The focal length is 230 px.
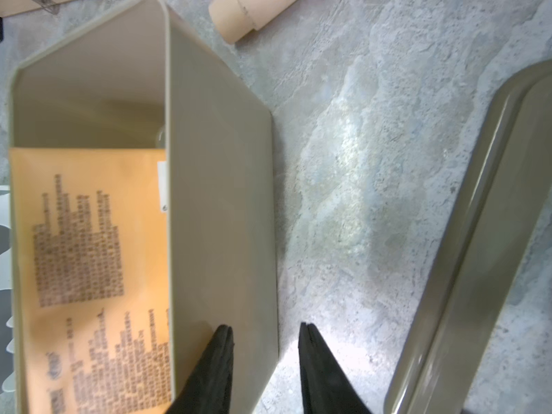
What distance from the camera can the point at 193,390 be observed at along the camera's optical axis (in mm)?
64

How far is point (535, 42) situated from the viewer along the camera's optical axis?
0.108 metres

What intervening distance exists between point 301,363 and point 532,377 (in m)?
0.107

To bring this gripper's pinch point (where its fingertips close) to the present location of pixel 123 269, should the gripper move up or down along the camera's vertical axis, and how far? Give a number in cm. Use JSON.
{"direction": "up", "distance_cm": 2.0}

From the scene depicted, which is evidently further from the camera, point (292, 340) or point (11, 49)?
point (11, 49)

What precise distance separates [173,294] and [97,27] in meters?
0.105

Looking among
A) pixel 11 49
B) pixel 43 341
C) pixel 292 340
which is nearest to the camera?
pixel 43 341

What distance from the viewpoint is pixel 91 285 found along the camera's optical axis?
10.9 cm

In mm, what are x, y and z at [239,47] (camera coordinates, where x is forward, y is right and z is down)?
(155, -25, -101)

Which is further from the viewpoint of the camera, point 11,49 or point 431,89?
point 11,49

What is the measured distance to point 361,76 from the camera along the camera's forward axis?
13.1cm

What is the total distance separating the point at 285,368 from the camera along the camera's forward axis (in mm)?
153

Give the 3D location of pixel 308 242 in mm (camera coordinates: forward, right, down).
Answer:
(144, 19, 20)

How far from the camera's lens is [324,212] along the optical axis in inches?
5.54

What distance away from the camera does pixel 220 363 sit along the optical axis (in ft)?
0.257

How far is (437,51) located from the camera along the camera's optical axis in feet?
0.391

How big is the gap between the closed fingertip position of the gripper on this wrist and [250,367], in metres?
0.034

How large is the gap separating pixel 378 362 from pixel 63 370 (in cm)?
16.0

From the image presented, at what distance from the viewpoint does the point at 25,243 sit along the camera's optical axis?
0.102 m

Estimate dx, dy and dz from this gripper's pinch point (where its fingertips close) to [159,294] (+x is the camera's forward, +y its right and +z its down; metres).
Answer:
(0.024, -0.056, -0.006)

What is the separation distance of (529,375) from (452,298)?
4.5 cm

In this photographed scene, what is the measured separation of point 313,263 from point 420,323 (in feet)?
0.197

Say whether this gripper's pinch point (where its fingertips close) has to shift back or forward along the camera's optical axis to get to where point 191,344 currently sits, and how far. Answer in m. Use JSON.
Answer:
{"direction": "back", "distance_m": 0.018}

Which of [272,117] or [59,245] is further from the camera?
[272,117]

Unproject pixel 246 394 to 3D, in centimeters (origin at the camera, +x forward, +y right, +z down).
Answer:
(11.3, -1.5, 8.5)

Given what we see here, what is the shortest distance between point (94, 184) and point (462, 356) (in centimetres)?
19.7

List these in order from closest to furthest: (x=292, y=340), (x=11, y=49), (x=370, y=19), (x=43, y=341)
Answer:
1. (x=43, y=341)
2. (x=370, y=19)
3. (x=292, y=340)
4. (x=11, y=49)
